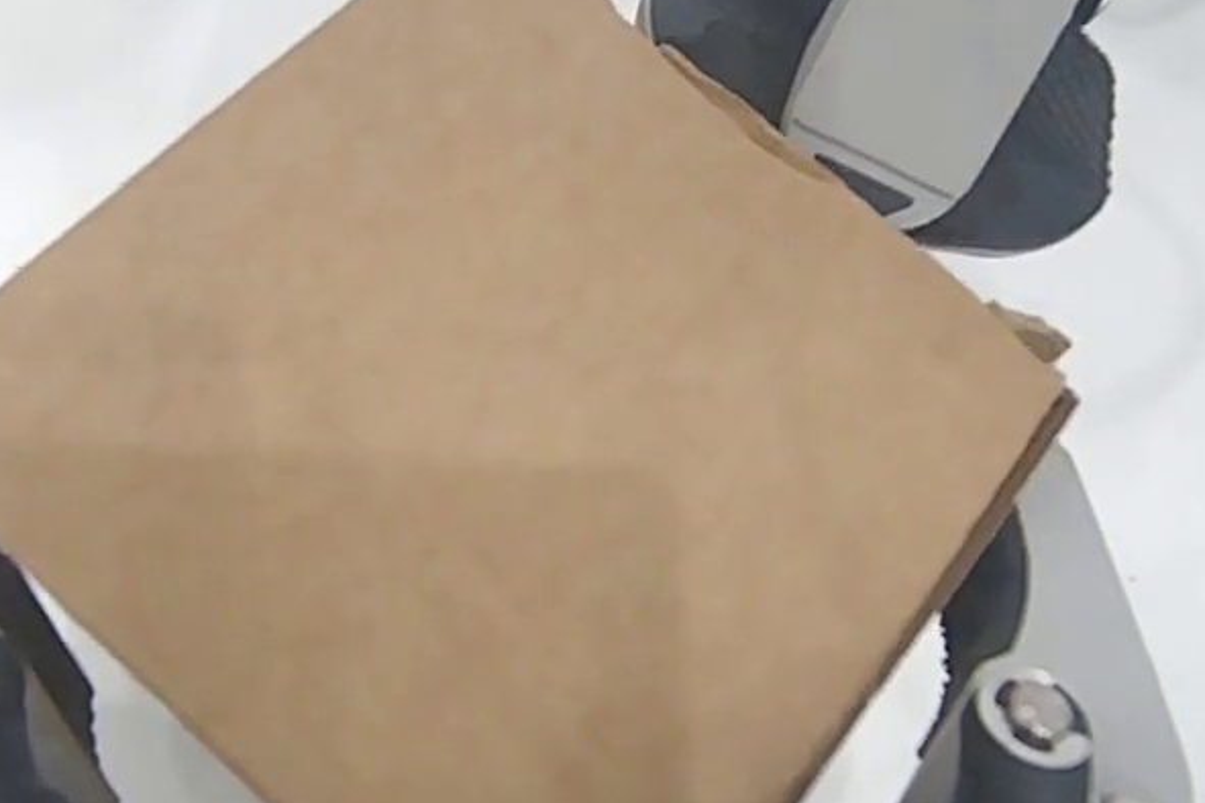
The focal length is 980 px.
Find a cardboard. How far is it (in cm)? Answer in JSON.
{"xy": [512, 451], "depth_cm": 8.9}
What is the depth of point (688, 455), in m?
0.092
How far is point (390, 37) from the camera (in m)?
0.102
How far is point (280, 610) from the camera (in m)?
0.080
